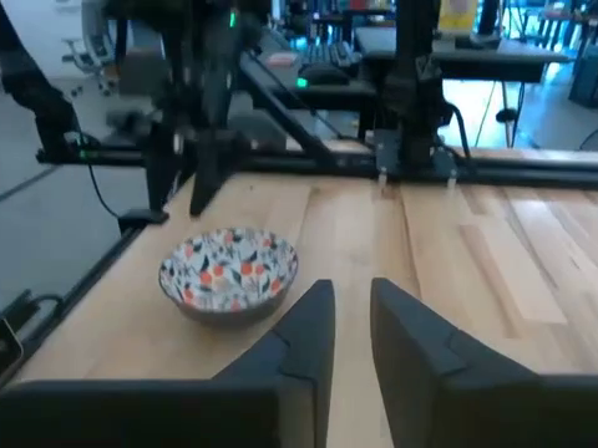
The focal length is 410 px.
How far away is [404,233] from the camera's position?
504 millimetres

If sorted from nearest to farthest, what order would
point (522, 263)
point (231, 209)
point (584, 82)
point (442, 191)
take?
point (522, 263)
point (231, 209)
point (442, 191)
point (584, 82)

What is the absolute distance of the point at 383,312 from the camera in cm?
8.9

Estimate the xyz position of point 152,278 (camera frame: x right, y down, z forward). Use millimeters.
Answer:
(-154, 58, 434)

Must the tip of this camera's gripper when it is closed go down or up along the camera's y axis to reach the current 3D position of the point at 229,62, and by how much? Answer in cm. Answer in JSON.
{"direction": "up", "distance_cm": 17.0}

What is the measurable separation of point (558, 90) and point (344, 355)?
5347 mm

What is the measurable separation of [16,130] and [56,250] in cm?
218.2

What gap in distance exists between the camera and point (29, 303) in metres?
0.36

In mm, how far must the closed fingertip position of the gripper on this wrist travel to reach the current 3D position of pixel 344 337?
262

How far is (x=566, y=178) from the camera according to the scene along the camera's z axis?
616 millimetres

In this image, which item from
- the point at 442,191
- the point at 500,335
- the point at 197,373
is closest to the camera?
the point at 197,373

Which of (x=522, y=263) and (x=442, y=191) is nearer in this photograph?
(x=522, y=263)

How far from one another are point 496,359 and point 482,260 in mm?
428

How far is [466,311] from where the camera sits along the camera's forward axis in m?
0.38

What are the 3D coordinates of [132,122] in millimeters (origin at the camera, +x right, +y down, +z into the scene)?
(-159, -97, 395)

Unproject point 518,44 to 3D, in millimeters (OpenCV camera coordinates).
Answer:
(575, -469, 1025)

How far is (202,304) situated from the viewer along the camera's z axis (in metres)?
0.38

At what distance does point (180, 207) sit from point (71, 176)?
243.8 cm

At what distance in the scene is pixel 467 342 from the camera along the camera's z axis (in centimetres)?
6.9

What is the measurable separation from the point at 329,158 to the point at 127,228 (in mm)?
315

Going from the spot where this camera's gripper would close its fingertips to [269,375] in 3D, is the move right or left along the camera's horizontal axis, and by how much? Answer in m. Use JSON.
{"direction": "left", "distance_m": 0.020}

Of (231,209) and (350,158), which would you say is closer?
(231,209)

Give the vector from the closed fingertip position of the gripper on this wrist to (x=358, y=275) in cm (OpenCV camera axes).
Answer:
(4.9, 3.6, 32.4)

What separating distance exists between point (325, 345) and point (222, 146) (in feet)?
1.03

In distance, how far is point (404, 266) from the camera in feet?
1.46

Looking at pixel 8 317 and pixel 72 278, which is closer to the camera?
pixel 8 317

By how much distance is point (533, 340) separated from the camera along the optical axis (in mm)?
347
